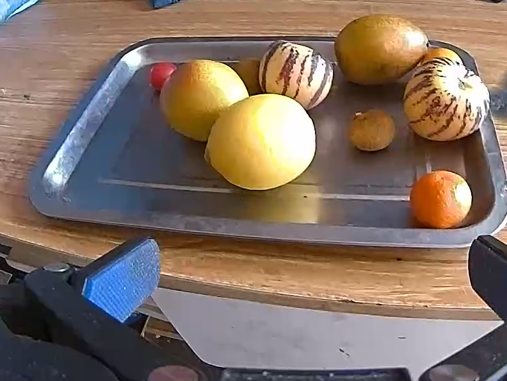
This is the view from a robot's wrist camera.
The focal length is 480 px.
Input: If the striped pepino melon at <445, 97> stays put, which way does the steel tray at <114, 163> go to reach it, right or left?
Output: Right.
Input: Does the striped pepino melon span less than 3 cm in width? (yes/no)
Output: No.
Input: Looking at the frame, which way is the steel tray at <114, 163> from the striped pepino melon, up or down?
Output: Down.
